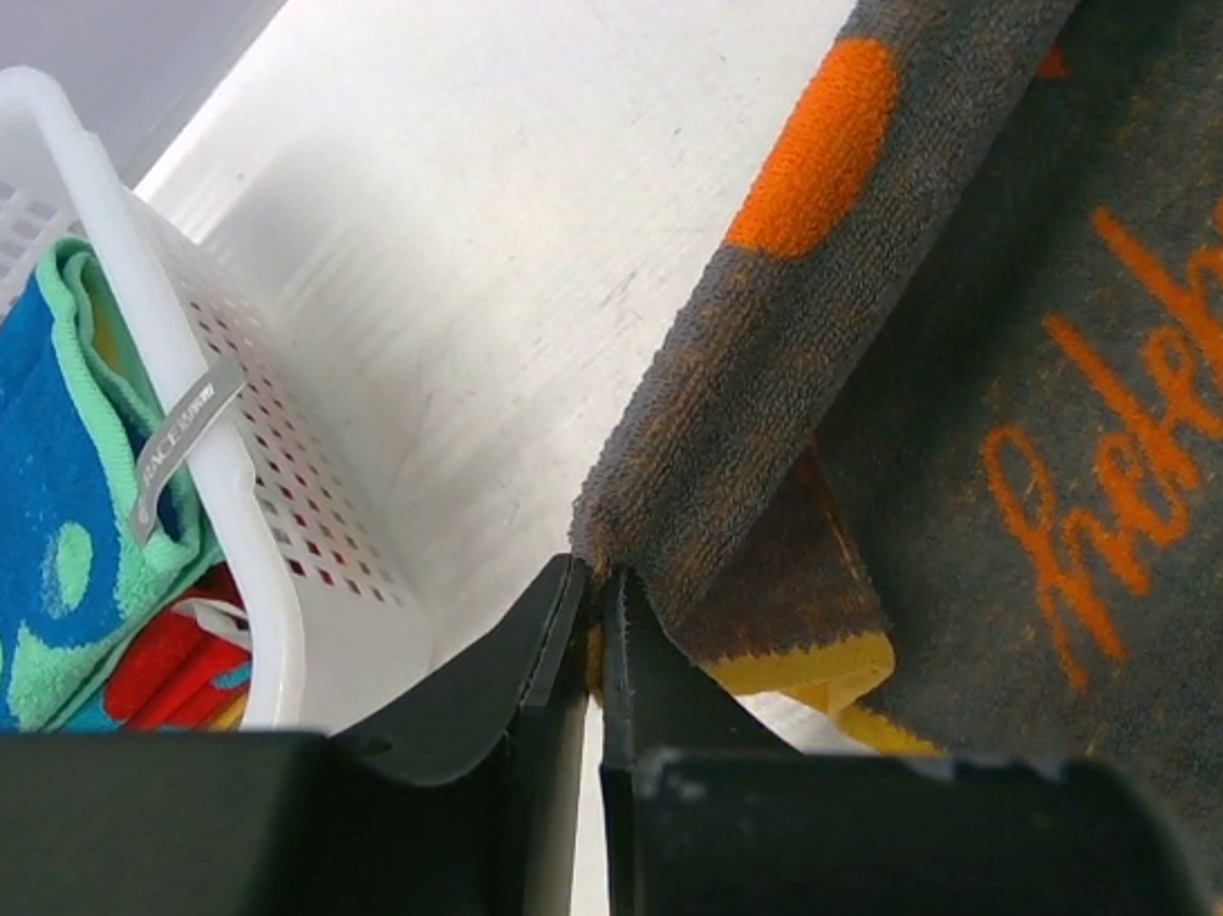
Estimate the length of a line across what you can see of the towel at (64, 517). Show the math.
True span ≈ 14.4 cm
Endpoints: (64, 240), (64, 704)
Span in pixels = 704 - 240 = 464 px
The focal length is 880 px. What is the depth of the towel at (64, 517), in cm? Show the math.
Distance = focal length · true span / span in pixels = 880 · 14.4 / 464 = 27.3 cm
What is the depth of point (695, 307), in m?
0.143
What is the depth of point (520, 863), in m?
0.063
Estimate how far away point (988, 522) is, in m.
0.221
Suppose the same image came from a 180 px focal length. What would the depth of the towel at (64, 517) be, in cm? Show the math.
Distance = focal length · true span / span in pixels = 180 · 14.4 / 464 = 5.6 cm
